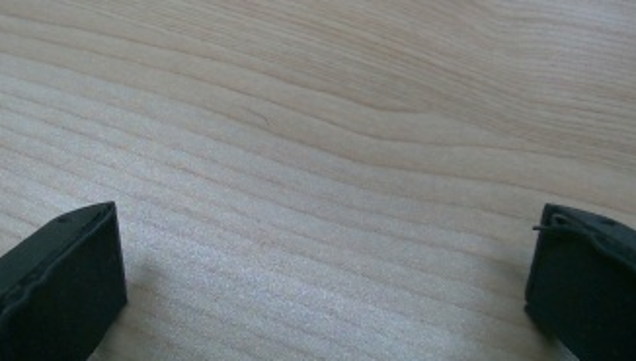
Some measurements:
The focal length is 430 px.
| the spot at pixel column 556, row 20 distance from viewpoint | 14.2 centimetres. |
| the spot at pixel column 556, row 20 ↔ the spot at pixel column 361, row 4 distance | 6.2 centimetres. |
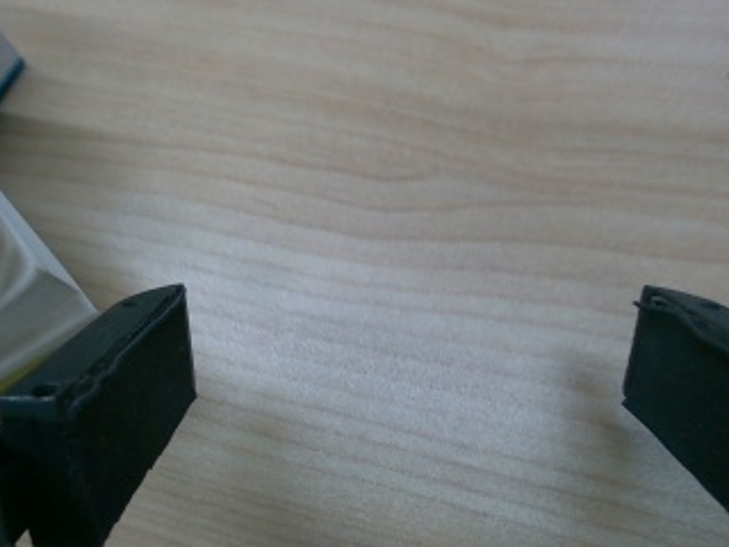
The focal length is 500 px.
| the spot at pixel column 582, row 162 distance from viewpoint | 13.3 centimetres. |
| the spot at pixel column 379, row 468 ↔ the spot at pixel column 324, row 393 distance | 2.1 centimetres. |
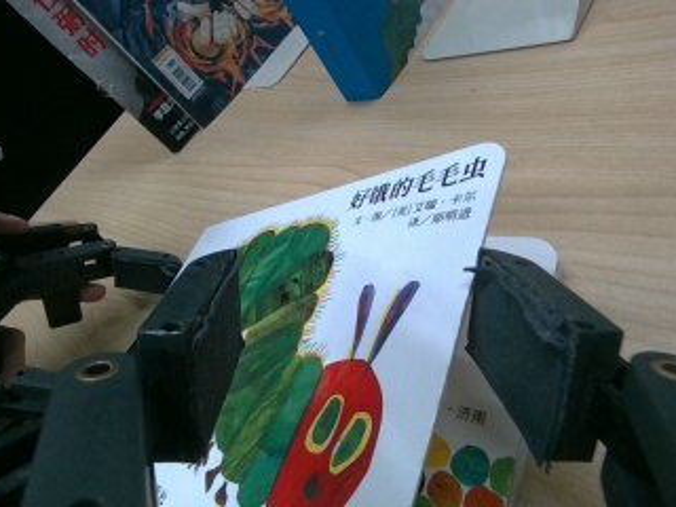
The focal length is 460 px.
| the spot at pixel column 269, row 134 distance from viewpoint | 31.6 centimetres. |
| the spot at pixel column 119, row 385 ↔ the spot at pixel column 341, row 326 distance | 6.5 centimetres. |
